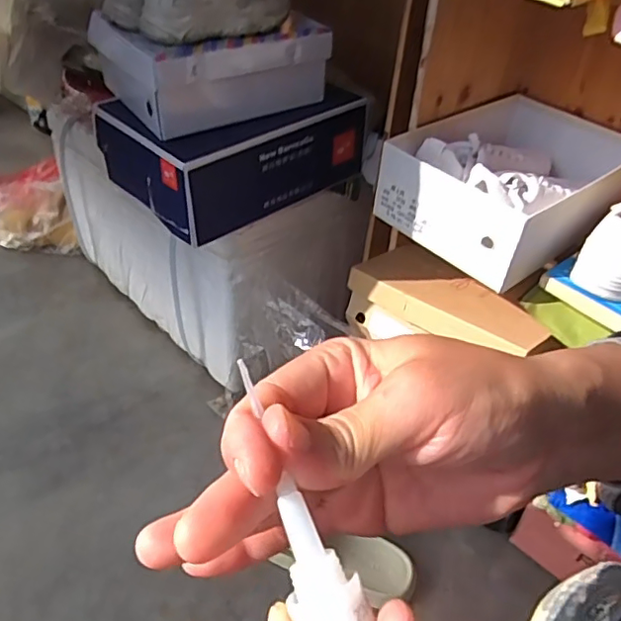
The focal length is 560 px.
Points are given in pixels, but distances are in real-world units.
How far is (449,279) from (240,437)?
2.056 ft

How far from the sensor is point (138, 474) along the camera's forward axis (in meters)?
0.85

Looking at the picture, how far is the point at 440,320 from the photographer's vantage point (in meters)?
0.68

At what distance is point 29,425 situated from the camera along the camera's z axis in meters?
0.92

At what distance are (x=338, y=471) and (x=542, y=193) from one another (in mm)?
585

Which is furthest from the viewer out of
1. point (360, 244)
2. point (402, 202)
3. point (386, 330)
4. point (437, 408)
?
point (360, 244)

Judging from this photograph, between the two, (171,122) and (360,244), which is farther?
(360,244)

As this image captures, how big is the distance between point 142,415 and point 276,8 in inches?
25.66

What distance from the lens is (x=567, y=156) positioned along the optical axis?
770 mm

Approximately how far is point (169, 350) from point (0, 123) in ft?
3.90

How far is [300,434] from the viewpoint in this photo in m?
0.16

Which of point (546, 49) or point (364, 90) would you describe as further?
point (364, 90)

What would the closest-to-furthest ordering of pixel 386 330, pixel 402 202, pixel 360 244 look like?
pixel 402 202 → pixel 386 330 → pixel 360 244

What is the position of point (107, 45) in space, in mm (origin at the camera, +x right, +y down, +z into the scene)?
(-257, -334, 713)

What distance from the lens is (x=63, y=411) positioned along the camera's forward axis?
0.94 meters

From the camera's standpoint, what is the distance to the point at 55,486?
81.0cm

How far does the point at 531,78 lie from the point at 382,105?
26.8 cm

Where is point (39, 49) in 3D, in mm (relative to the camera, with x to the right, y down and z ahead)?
(-404, -388, 840)

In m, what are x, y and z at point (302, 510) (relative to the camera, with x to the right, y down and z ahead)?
(-0.002, 0.056, 0.159)

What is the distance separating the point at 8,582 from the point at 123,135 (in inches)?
22.83

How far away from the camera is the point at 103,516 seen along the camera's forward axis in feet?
2.61

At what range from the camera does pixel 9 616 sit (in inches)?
26.54
